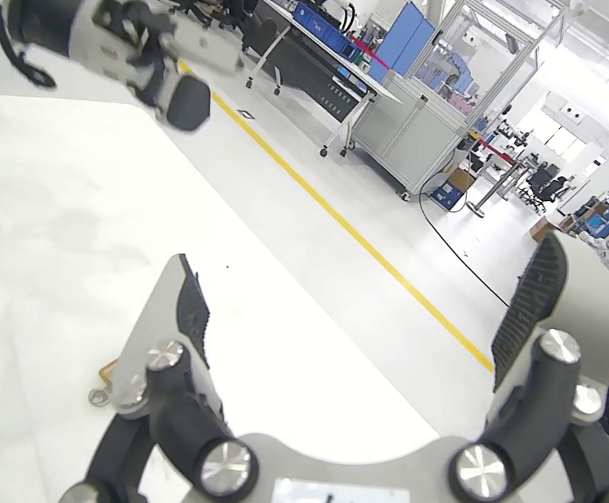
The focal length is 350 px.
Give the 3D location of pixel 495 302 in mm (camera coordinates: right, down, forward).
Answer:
(1618, 436, 2718)

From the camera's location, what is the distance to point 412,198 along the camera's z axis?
3565 millimetres

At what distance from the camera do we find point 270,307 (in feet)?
1.643

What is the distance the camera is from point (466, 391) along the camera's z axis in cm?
174.2

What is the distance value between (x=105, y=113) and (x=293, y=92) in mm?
3918

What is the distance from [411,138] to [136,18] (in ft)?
11.184

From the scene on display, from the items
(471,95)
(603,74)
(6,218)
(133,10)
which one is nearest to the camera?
(133,10)

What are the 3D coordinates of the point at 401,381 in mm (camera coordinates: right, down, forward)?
(469, 617, 1583)

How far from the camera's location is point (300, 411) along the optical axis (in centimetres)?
41.0

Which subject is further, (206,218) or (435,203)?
(435,203)

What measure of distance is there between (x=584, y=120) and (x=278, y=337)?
7.131 meters

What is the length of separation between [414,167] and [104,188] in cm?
325.9

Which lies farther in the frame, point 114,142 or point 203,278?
point 114,142

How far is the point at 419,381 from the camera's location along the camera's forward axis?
1.638 metres

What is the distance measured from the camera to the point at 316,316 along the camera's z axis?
531 millimetres

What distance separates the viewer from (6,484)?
0.261 metres

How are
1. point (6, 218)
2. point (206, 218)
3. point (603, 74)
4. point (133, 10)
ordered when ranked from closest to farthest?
point (133, 10), point (6, 218), point (206, 218), point (603, 74)

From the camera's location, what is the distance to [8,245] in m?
0.387

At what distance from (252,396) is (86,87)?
7.708 ft

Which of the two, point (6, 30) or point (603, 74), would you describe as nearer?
point (6, 30)

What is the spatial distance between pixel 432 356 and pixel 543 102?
5.960 metres

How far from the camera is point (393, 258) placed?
7.821 feet

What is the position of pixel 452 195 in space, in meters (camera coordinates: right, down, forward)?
(1.781, -0.650, 3.868)
